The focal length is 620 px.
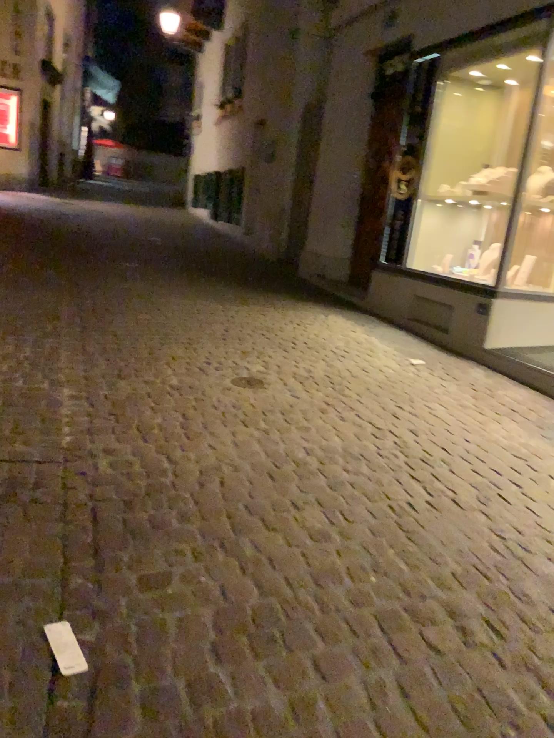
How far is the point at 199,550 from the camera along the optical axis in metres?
2.00

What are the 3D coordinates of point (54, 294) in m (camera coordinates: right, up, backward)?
(-1.79, 0.54, -4.99)

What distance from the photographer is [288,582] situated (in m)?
1.88

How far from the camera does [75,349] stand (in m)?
3.79

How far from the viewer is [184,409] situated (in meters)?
3.08

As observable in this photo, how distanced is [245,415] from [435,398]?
4.00ft

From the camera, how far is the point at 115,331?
13.9 ft

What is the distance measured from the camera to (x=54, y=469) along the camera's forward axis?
2385 mm

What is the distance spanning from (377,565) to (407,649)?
36cm

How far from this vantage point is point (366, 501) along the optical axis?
2.39 metres

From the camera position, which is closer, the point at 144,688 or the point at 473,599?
the point at 144,688

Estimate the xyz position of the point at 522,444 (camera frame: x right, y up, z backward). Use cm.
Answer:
(124, -42, -309)

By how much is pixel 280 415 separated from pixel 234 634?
1555 millimetres

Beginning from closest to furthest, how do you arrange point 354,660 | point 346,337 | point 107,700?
point 107,700
point 354,660
point 346,337

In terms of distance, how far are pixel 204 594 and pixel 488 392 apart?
2579mm

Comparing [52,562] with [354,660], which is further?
[52,562]

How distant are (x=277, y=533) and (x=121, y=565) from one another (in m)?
0.54

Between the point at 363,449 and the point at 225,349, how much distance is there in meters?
1.56

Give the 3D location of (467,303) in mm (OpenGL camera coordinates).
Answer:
(1417, 431, -4551)

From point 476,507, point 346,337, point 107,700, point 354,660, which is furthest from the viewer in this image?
point 346,337

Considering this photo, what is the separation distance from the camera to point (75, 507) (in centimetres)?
217

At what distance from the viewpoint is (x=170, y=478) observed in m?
2.42
